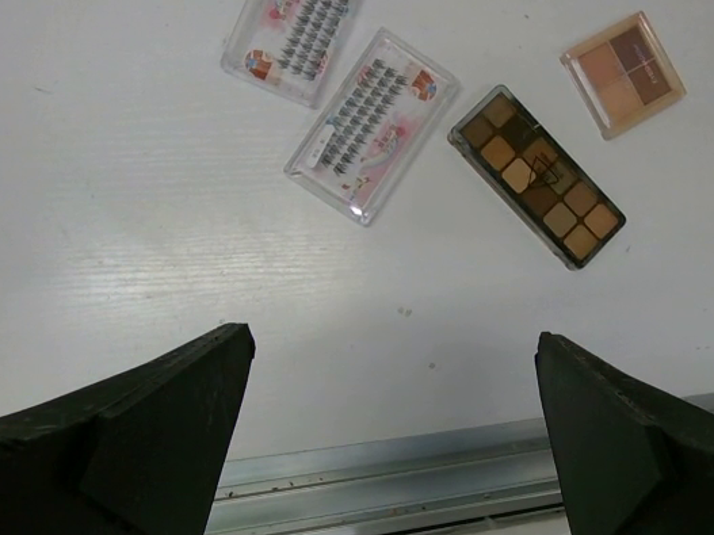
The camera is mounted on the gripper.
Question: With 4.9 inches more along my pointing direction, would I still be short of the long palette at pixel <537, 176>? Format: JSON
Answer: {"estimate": true}

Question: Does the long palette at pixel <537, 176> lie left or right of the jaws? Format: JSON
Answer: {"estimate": "right"}

